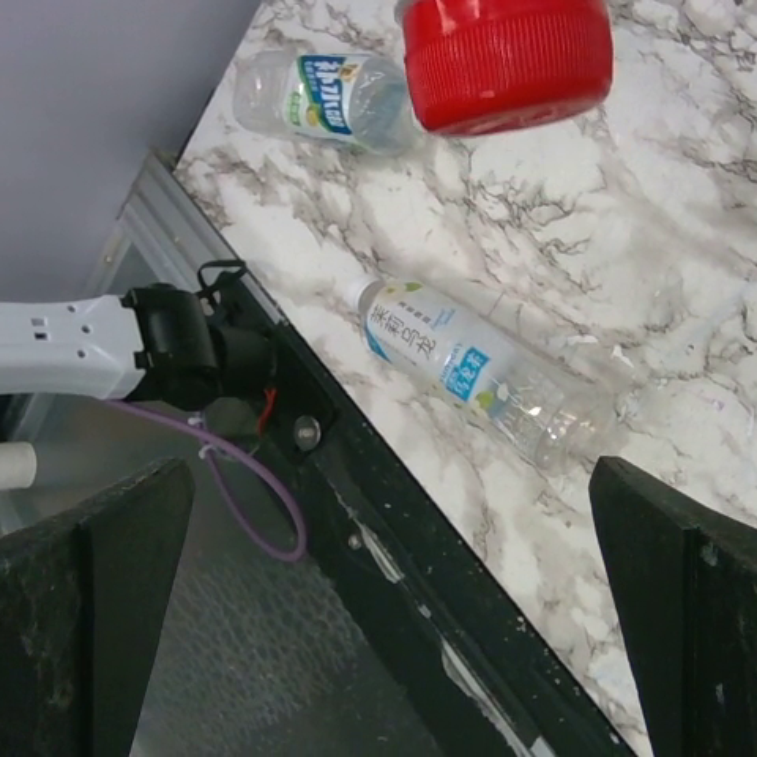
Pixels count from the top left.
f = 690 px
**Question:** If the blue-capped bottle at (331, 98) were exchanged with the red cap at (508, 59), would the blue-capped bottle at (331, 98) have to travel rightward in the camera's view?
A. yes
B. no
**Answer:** A. yes

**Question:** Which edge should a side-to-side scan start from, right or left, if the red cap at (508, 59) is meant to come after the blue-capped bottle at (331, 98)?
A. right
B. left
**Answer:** B. left

